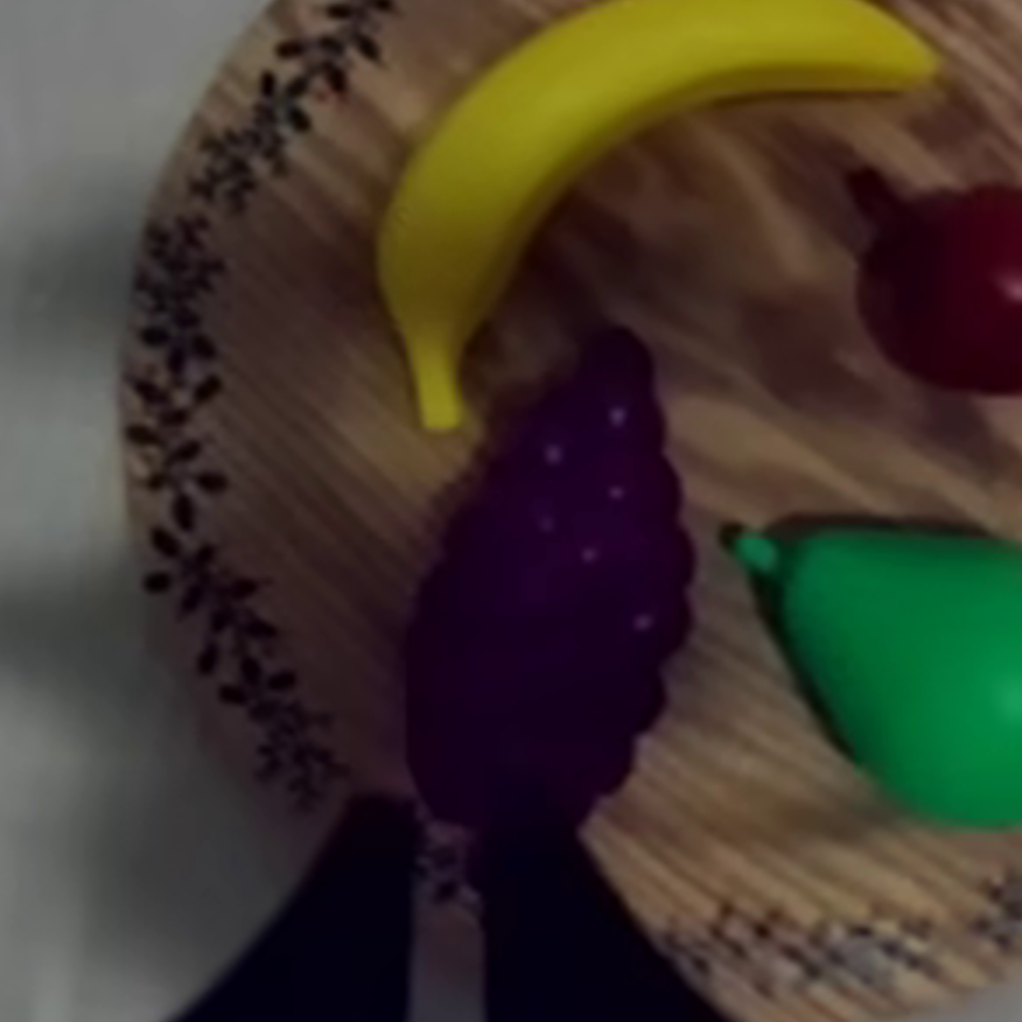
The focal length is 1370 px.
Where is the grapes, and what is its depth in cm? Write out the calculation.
Location: (558, 582)
Opposite edges: (441, 544), (673, 653)
Size in the image = √((673 - 441)² + (653 - 544)²) = 256 px
Actual size ≈ 5.2 cm
Depth = focal length · actual size / size in the image = 1370 · 5.2 / 256 = 27.8 cm
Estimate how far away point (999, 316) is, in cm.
26.7
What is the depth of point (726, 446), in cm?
31.1
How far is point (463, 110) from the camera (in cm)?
28.2
